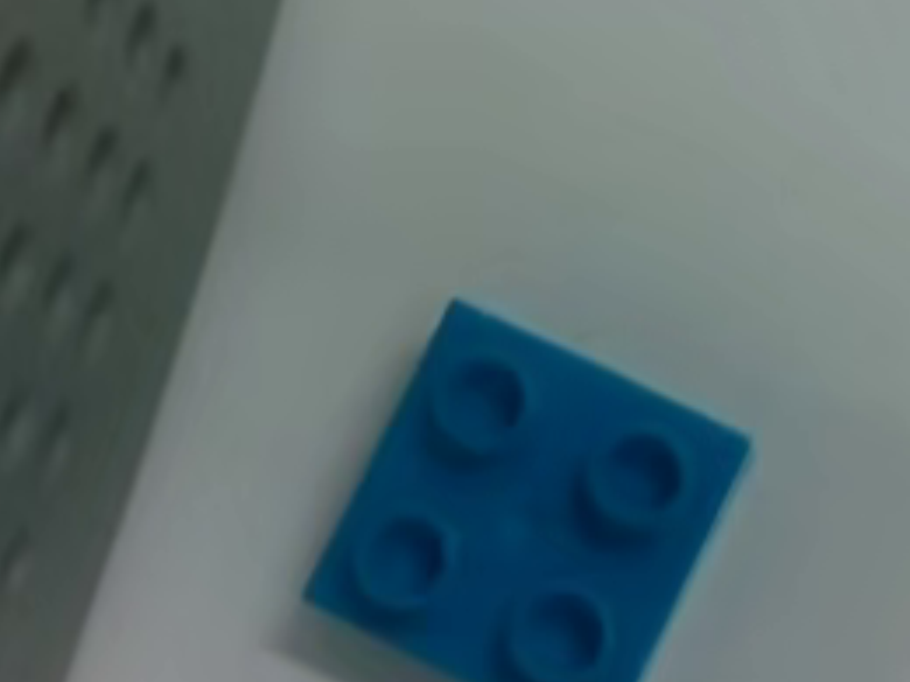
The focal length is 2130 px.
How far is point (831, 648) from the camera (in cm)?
19.7
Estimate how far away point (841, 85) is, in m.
0.207
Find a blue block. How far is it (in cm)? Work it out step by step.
Location: (519, 540)
Edges: (451, 677), (605, 371)
Apparent size = sqrt((605 - 451)**2 + (677 - 371)**2) = 343 px
True size ~ 3.1 cm
Depth = focal length * true size / apparent size = 2130 * 3.1 / 343 = 19.3 cm
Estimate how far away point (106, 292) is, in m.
0.174
